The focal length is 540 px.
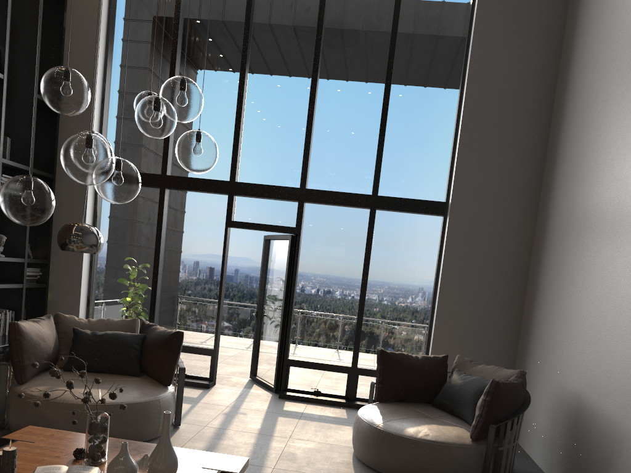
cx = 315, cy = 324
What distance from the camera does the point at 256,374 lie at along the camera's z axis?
7349 mm

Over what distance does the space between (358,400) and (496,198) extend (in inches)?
111

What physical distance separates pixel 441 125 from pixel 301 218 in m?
1.95

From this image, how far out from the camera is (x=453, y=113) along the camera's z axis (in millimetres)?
6242

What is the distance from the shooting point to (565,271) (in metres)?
4.88

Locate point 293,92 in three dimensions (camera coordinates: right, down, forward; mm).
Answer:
(-260, -2762, 6414)

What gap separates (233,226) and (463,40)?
3402mm

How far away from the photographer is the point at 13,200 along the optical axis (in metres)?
2.47

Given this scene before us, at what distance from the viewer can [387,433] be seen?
4.25 m

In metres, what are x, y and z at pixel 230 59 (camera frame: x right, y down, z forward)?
(-1.02, -3.17, 6.46)

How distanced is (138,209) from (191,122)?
4.06ft

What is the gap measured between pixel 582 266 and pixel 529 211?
65.7 inches

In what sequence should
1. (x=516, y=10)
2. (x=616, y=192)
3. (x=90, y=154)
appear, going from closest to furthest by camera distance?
(x=90, y=154) → (x=616, y=192) → (x=516, y=10)

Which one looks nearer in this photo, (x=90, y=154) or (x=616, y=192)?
(x=90, y=154)

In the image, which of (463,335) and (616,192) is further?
(463,335)

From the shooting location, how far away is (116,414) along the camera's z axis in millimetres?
4173

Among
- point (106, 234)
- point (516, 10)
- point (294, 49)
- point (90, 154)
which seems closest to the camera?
point (90, 154)

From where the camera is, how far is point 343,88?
6349 millimetres

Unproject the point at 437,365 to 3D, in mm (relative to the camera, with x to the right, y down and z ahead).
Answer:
(1185, 400, 5223)

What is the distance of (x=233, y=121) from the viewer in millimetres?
6515

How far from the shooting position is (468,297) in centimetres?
613

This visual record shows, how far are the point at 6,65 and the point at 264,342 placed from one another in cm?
414
